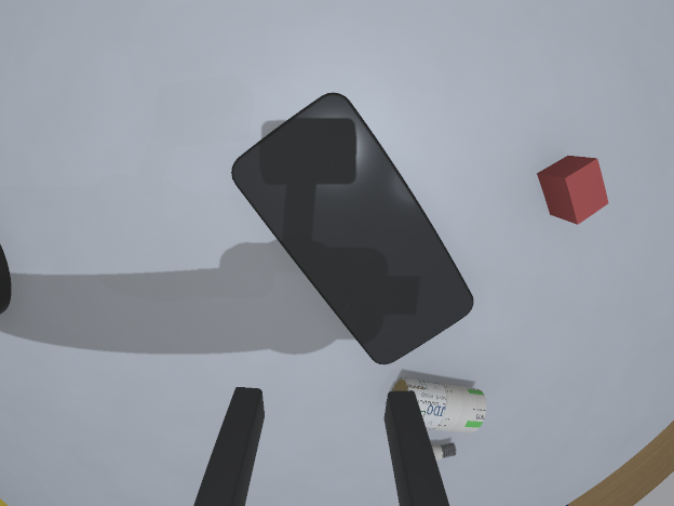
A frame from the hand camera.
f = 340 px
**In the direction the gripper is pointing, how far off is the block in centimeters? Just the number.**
8.6

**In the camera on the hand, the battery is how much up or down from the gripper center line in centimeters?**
down by 8.1

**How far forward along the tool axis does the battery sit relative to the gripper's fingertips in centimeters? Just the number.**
8.6

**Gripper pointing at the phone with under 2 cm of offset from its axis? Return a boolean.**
false

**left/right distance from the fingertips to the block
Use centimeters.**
right by 13.8

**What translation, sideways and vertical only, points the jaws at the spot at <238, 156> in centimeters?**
left by 4.9; up by 6.7

